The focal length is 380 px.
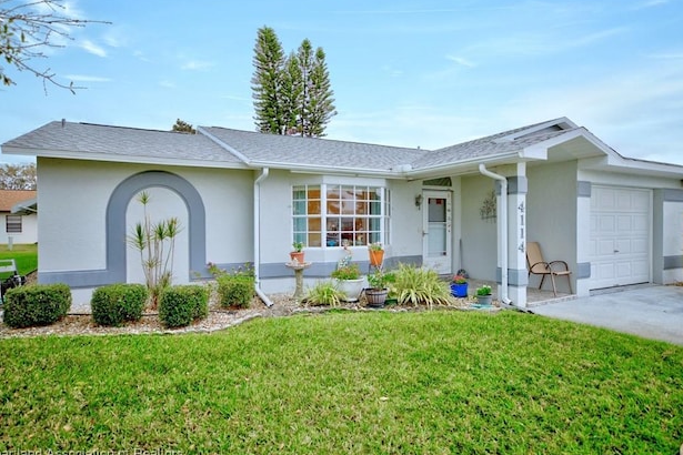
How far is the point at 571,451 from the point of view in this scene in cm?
304

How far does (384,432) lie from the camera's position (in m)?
3.29

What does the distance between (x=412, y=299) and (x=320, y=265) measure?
2628 millimetres

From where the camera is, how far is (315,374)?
14.3 feet

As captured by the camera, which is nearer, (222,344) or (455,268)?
(222,344)

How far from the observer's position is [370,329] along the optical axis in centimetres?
588

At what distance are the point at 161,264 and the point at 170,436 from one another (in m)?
6.19

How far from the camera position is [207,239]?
906cm

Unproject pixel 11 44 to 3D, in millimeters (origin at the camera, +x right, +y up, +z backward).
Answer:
(-2715, 1504, -3090)

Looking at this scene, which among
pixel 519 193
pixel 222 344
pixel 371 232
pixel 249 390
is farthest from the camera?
pixel 371 232

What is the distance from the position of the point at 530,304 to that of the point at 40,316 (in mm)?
8983

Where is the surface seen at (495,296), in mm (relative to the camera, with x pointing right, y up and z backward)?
(3500, -1573, -8622)

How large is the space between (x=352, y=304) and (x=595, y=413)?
4.88 m

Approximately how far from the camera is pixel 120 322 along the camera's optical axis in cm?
627

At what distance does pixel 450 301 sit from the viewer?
26.0 feet

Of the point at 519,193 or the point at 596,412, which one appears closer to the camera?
the point at 596,412

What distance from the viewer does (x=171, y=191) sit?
8720mm

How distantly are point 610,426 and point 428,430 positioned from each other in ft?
5.29

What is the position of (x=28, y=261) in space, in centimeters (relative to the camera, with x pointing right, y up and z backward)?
(-1505, -162, -1798)

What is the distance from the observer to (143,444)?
3.11 metres

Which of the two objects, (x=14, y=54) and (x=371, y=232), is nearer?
(x=14, y=54)

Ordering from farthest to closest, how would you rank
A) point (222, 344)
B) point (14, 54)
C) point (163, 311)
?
point (163, 311), point (222, 344), point (14, 54)

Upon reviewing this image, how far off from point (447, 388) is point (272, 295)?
566 cm
